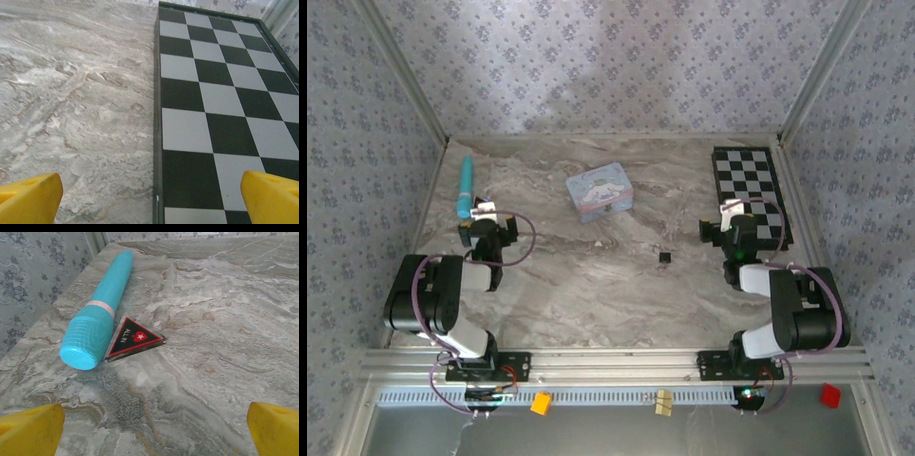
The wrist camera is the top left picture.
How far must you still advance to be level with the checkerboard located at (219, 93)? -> 10.5 centimetres.
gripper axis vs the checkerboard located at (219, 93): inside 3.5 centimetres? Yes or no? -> No.
